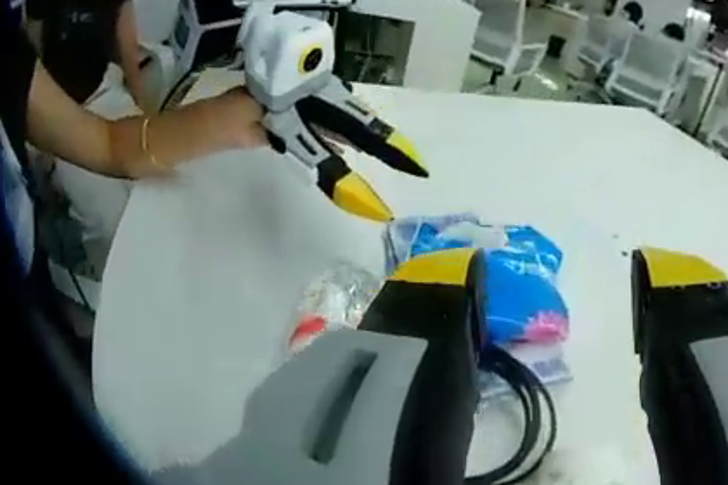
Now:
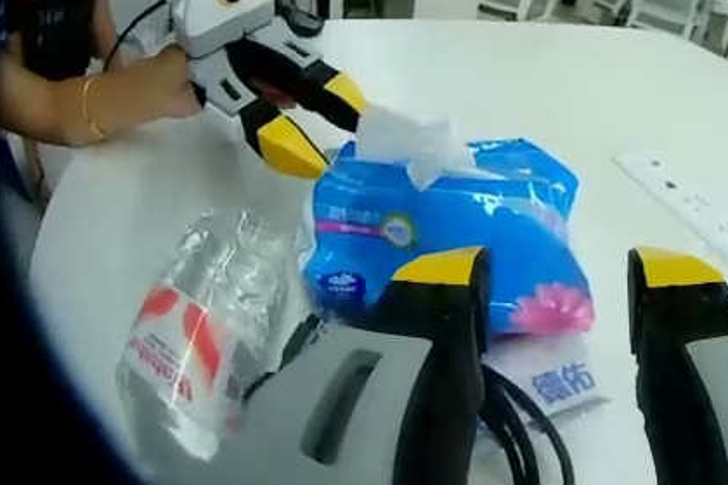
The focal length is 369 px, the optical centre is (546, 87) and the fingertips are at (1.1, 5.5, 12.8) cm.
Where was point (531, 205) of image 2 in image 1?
[536, 268]
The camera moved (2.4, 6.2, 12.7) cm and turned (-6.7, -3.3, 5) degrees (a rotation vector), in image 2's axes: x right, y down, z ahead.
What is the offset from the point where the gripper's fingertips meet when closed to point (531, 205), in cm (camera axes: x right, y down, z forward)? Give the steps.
In image 1: (536, 268)
Lens distortion: large, but it has little effect on this depth
With the camera's turn undone = (536, 268) rotated by (6.7, 3.3, -5) degrees = (570, 217)
Disparity in x = 570 − 531 = 39 px
Pixels from centre = 570 − 546 = 24 px
Depth = (focal length × move right − pixels from centre × move ahead) ÷ disparity = (369 × 2.4 − 24 × 12.7) ÷ 39 = (885.6 − 304.8) ÷ 39 = 580.8 ÷ 39 = 14.9 cm
Right of the camera ≈ -0.7 cm
Down from the camera ≈ 4.9 cm
From the fingertips = (right, down, depth) − fingertips = (-0.7, 4.9, 14.9) − (1.1, 5.5, 12.8) = (-1.8, -0.6, 2.1) cm
If I closed now, would that point be between the fingertips? no
